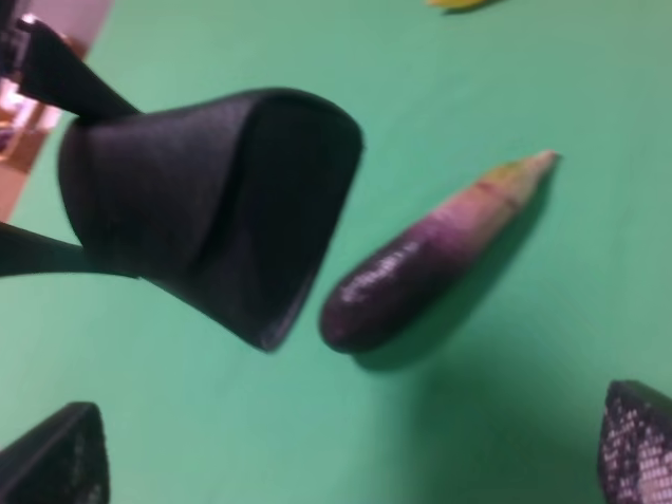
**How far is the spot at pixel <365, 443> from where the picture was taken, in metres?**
About 0.361 metres from the camera.

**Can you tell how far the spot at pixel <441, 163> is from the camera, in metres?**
Somewhere near 0.413 metres.

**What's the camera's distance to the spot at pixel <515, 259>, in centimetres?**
Approximately 35.5 centimetres.

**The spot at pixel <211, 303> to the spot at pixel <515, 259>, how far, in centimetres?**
Best guess: 21.2 centimetres.

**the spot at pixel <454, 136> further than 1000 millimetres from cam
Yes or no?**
No

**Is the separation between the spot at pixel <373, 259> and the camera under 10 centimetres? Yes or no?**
No

